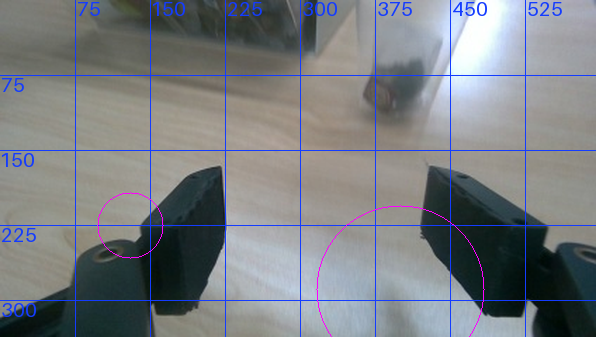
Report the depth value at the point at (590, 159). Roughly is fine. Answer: Its depth is about 164 mm.
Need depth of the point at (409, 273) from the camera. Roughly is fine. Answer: The point at (409, 273) sits about 132 mm away.
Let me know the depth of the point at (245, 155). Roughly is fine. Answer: It's about 187 mm away.
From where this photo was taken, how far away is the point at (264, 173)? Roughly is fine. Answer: Approximately 176 mm.
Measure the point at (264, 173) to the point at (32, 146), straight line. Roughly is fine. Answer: I get 167 mm.
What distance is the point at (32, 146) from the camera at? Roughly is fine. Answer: 208 mm, roughly.
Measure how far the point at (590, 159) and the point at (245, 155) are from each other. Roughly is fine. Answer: Straight line: 192 mm.
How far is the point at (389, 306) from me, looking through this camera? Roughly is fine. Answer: The depth is 124 mm.
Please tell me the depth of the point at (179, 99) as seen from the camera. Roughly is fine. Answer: The point at (179, 99) sits about 230 mm away.
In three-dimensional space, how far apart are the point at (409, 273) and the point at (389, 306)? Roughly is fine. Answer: Just about 18 mm.
